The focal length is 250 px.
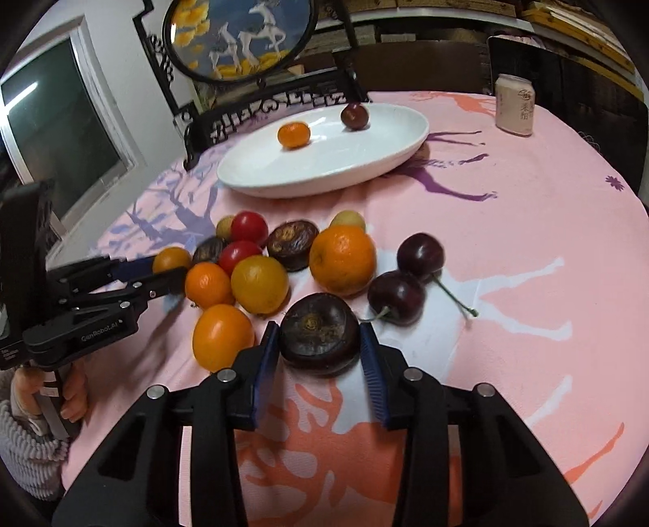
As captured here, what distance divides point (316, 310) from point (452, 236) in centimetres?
11.1

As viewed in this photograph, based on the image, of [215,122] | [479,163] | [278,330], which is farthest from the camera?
[215,122]

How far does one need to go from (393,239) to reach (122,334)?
0.614 ft

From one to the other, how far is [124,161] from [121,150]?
7.2 cm

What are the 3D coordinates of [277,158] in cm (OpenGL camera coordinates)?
(-5.8, 14.3, -30.9)

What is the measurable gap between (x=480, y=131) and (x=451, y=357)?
0.32 metres

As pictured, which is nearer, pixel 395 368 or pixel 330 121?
pixel 395 368

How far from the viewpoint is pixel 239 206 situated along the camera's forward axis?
0.839 ft

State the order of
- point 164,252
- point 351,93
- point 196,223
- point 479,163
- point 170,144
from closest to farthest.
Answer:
point 164,252
point 479,163
point 196,223
point 351,93
point 170,144

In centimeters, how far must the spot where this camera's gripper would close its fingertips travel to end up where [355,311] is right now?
2.4

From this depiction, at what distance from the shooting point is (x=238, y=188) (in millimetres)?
216

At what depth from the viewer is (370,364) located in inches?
3.73

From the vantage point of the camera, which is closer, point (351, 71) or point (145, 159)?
point (351, 71)

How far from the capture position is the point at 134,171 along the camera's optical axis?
3.175 ft

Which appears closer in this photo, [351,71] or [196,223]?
[196,223]

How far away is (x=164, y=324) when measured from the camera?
6.74 inches

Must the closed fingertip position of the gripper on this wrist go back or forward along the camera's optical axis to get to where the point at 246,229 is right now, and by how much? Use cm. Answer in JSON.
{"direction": "forward", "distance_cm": 5.5}

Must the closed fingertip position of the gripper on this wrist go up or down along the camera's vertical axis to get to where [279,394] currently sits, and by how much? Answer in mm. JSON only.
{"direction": "down", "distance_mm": 31}

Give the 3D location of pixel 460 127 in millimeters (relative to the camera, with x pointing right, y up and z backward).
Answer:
(202, 200, -280)

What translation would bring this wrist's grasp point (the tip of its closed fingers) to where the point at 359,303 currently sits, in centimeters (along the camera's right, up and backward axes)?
(2.1, 1.4, -1.5)

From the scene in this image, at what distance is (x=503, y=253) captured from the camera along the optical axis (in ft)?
0.45

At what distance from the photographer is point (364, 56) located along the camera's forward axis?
806mm

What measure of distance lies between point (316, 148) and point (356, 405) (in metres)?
0.29

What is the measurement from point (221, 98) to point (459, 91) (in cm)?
127.8

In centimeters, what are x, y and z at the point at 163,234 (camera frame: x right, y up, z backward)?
(-19.9, 3.9, -26.8)

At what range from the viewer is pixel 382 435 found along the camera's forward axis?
0.303 feet

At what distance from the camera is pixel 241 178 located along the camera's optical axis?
27.7cm
